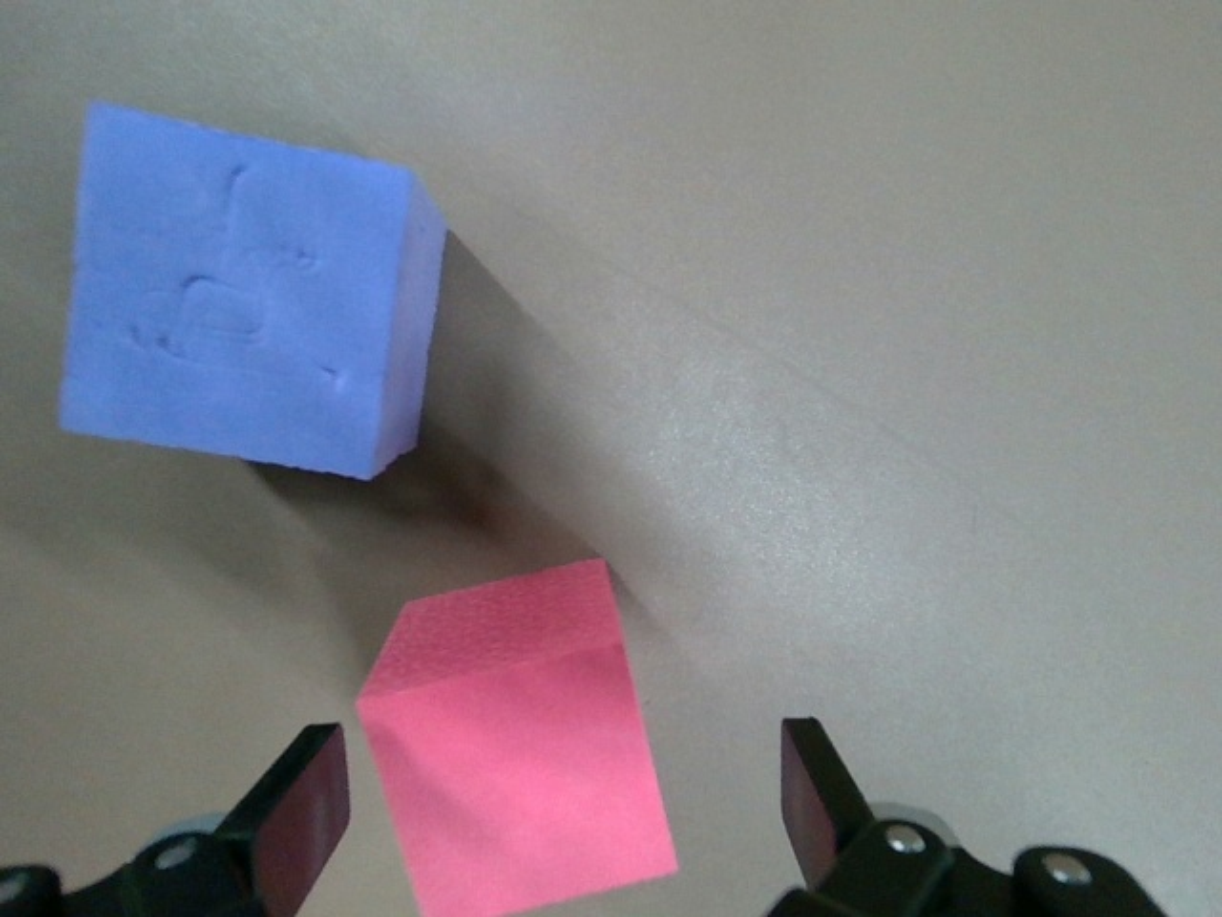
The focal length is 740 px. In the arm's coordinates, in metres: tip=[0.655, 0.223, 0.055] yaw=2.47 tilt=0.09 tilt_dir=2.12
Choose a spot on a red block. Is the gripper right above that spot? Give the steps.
Red block: pixel (518, 767)
Where the gripper would land: (567, 730)
Error right in the picture ≈ -0.011 m
Error up in the picture ≈ -0.001 m
Picture right, in the arm's axes = (cos(yaw), sin(yaw)) = (cos(2.47), sin(2.47)) = (-0.783, 0.622)
Picture up, in the arm's axes = (-sin(yaw), cos(yaw)) = (-0.622, -0.783)
Move = error right · picture right + error up · picture up = -0.011 · (-0.783, 0.622) + (-0.001) · (-0.622, -0.783) = (0.009, -0.006) m
Goal = tip + move = (0.655, 0.223) + (0.009, -0.006) = (0.664, 0.217) m
Length of the move = √(0.009² + (-0.006)²) = 0.011 m
Lined up (within 0.02 m)? 0.011 < 0.02, so yes
